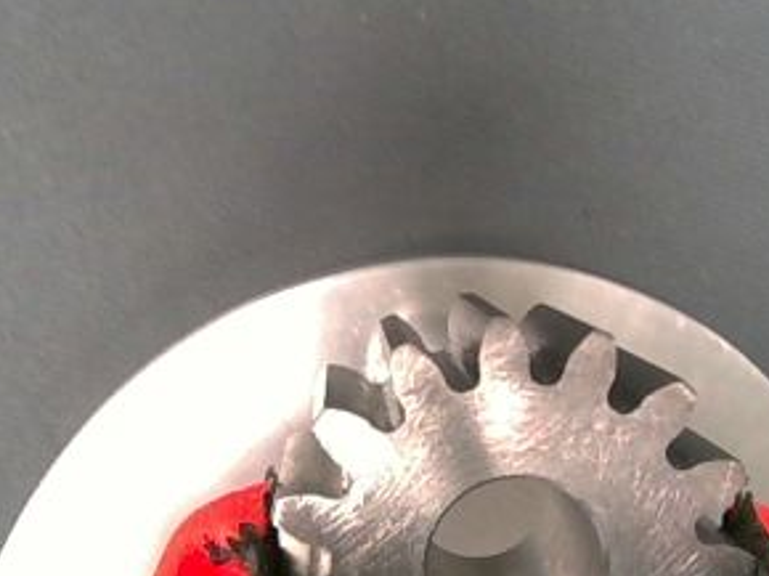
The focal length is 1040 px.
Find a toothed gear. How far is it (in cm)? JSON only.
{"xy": [412, 433], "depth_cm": 8.5}
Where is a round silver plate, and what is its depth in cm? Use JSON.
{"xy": [200, 426], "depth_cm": 14.5}
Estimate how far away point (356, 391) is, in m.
0.09
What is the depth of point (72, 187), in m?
0.14
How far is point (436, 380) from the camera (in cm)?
8.4
